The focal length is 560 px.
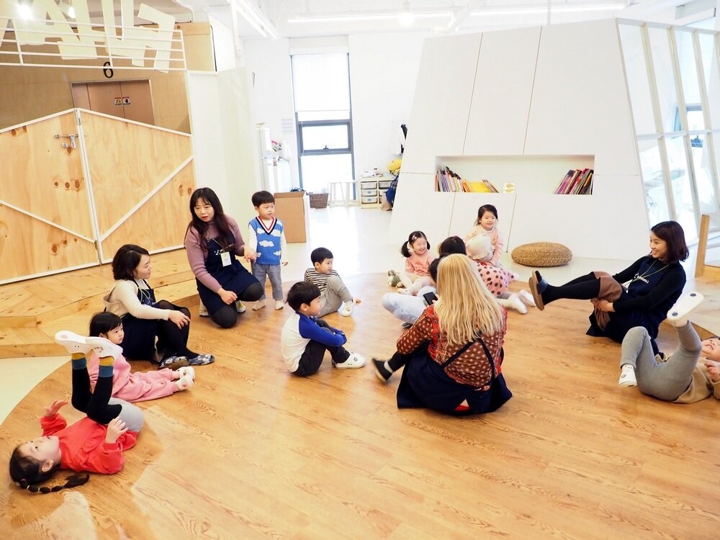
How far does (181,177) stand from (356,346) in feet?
10.7

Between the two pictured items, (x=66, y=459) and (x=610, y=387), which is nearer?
(x=66, y=459)

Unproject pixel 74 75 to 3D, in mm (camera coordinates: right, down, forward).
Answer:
(-4183, -2854, 8164)

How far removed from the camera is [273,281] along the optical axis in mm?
4652

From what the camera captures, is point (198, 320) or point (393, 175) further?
point (393, 175)

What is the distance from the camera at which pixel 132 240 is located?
571 cm

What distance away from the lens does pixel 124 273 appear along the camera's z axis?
137 inches

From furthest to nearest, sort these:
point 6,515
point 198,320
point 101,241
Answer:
point 101,241 > point 198,320 > point 6,515

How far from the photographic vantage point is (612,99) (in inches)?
224

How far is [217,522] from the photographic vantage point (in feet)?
7.08

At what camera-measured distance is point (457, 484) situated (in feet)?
7.66

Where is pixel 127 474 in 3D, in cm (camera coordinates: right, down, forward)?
(-103, 91, 247)

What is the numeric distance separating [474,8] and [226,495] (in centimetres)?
867

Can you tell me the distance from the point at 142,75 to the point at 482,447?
7611 millimetres

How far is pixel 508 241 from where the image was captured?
6277mm

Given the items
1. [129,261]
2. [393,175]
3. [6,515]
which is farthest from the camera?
[393,175]

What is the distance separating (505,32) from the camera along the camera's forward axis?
6.22m

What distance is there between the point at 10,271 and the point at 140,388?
2.69 metres

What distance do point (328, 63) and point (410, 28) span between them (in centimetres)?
178

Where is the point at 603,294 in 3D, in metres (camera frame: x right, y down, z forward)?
(1.58, 0.16, 3.63)

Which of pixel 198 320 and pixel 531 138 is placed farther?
pixel 531 138

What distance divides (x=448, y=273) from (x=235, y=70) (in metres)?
4.48

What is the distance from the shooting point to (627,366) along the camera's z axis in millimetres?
2994
